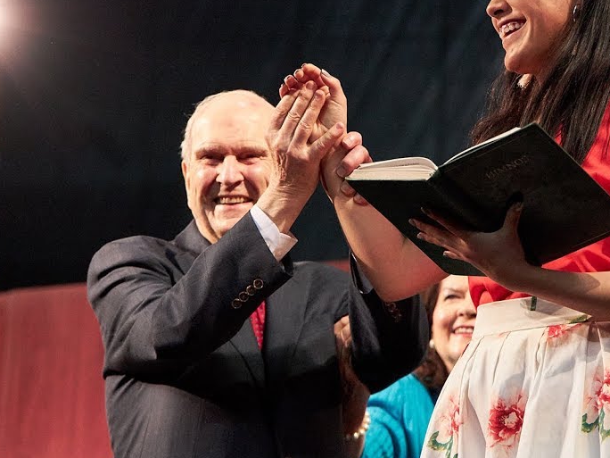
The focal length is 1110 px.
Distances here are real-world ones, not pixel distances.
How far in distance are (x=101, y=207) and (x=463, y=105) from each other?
270 centimetres

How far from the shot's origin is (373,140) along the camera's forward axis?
23.1 feet

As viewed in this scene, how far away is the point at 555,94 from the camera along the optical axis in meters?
1.47

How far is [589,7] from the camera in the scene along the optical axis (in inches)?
58.5

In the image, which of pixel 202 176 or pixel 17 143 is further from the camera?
pixel 17 143

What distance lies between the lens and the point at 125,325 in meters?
1.94

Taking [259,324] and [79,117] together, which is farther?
[79,117]

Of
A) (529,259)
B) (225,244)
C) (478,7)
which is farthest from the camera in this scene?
(478,7)

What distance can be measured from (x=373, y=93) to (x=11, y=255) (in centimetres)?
297

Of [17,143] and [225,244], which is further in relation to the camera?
[17,143]

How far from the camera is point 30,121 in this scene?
8.37 meters

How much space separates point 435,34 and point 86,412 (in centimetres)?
363

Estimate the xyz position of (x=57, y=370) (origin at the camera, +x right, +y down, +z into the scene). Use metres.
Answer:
(-1.18, 0.68, 5.33)

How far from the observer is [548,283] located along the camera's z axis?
4.24 ft

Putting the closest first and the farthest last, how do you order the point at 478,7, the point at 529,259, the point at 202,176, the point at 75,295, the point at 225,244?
the point at 529,259 < the point at 225,244 < the point at 202,176 < the point at 75,295 < the point at 478,7

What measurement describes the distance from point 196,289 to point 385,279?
1.01 ft

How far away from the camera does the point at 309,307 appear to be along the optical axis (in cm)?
212

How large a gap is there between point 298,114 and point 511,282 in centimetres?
66

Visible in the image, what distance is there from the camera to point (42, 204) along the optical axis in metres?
8.35

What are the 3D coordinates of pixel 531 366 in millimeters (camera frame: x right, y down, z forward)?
(280, 169, 1354)

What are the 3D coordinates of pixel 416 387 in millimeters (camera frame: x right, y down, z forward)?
(308, 434, 3029)

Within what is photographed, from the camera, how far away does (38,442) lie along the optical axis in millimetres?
5314

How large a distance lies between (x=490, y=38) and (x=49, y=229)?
3.48 m
